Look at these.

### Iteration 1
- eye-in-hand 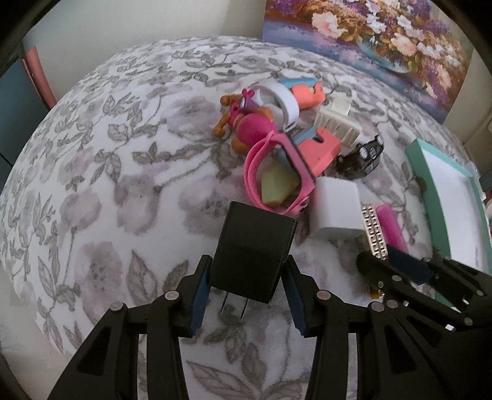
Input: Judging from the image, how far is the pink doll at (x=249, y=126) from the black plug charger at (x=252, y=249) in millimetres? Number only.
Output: 100
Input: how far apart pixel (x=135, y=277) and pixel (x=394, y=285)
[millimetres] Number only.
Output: 178
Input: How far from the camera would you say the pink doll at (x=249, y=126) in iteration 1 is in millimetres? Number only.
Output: 144

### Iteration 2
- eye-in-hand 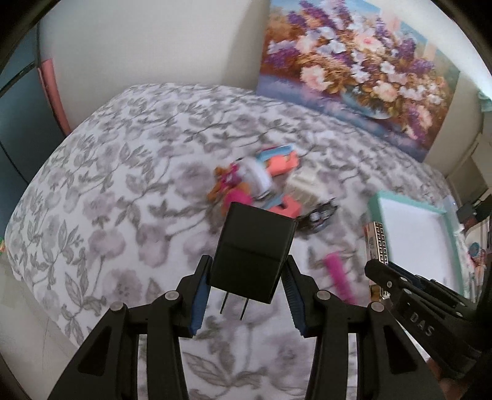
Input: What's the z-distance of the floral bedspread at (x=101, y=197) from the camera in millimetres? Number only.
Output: 247
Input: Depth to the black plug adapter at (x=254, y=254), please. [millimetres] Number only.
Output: 99
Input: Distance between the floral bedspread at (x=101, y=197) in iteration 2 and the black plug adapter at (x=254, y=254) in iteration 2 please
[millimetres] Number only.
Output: 288
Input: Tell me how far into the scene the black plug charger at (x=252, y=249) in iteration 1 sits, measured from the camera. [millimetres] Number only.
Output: 100
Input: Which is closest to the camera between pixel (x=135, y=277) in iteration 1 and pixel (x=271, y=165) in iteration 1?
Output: pixel (x=135, y=277) in iteration 1
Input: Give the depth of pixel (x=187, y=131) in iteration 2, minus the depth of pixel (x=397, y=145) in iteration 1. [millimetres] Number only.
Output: 147
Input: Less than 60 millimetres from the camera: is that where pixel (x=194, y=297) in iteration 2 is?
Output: No
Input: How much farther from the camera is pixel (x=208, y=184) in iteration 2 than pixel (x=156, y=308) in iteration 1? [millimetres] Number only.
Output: 209
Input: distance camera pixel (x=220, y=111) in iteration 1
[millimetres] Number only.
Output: 193
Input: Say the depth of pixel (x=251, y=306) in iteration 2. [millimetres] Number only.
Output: 191
